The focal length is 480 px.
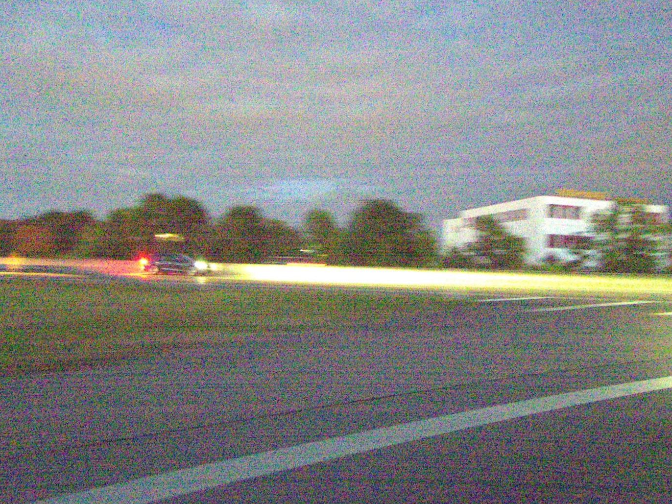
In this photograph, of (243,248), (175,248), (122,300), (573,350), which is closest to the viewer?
(573,350)

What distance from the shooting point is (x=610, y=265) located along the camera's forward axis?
5456 centimetres

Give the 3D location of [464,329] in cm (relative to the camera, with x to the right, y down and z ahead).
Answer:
(251, 147, 957)

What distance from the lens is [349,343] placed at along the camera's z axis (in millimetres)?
7576

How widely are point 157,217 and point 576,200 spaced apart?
67.3 m

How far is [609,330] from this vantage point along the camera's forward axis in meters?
10.3

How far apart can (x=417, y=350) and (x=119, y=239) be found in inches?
2918

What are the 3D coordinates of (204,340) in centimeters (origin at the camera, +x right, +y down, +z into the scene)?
(-197, 126, 707)

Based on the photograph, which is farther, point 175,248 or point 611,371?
point 175,248

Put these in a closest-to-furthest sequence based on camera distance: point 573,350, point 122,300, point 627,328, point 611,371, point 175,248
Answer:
point 611,371
point 573,350
point 627,328
point 122,300
point 175,248

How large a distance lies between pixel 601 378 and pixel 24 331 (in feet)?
26.7

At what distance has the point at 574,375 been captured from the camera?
5.98m

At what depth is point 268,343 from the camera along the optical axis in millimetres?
7166

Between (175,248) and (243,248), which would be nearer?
(243,248)

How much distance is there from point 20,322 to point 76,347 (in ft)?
9.84

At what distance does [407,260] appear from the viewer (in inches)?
2235

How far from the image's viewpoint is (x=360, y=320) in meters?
10.5

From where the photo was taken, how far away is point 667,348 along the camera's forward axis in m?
8.25

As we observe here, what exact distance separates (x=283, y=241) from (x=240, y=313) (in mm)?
50022

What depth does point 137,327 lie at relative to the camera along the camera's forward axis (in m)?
7.83

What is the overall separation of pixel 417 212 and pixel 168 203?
39.8 m

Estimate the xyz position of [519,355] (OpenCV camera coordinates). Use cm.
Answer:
(267, 146, 716)

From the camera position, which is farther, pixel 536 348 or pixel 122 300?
pixel 122 300
